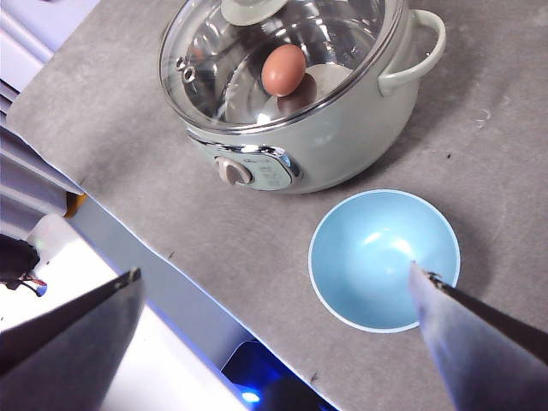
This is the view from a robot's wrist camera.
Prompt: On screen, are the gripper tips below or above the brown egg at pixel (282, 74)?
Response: Below

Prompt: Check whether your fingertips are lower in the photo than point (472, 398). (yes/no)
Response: No

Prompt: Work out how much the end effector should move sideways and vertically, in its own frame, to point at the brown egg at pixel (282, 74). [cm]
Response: right: 0.3 and up: 5.3

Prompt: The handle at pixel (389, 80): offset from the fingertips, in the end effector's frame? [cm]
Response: right: 8.6, up: 5.3 and forward: 20.5

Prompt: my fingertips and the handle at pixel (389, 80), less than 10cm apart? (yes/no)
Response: No

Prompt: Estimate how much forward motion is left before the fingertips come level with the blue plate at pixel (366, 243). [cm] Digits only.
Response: 21.3

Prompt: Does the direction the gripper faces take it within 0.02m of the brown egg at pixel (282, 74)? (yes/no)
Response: No

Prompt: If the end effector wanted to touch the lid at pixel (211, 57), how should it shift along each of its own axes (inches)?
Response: left: 2.9, up: 2.7 and forward: 12.8

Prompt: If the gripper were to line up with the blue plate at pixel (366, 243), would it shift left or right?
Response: right

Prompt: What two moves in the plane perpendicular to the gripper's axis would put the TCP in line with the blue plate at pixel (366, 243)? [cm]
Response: right: 8.1 and down: 9.5

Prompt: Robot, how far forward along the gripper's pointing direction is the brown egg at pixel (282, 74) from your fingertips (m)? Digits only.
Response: 0.305

